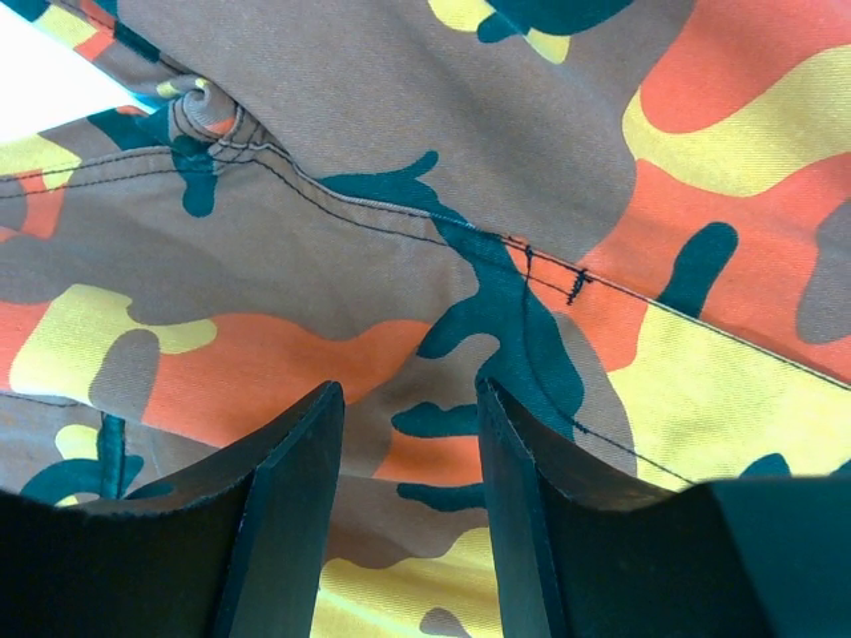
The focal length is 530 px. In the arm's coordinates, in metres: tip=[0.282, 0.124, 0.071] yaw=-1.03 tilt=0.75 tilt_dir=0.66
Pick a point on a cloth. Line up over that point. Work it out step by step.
Cloth: pixel (577, 202)
Where the gripper would land: (423, 367)
Offset right in the image ≈ 0.048 m
Offset up in the image ≈ 0.053 m
Image right, in the arm's axes = (cos(yaw), sin(yaw)) = (cos(-1.03), sin(-1.03)) = (0.515, -0.857)
Image up, in the arm's axes = (-sin(yaw), cos(yaw)) = (0.857, 0.515)
Move = offset right * image right + offset up * image up = 0.048 * (0.515, -0.857) + 0.053 * (0.857, 0.515) = (0.070, -0.014) m
Goal = tip + move = (0.282, 0.124) + (0.070, -0.014) = (0.352, 0.110) m
Length of the move = sqrt(0.070^2 + (-0.014)^2) = 0.071 m
Lined up to begin with (within 0.02 m)? 0.071 >= 0.02, so no
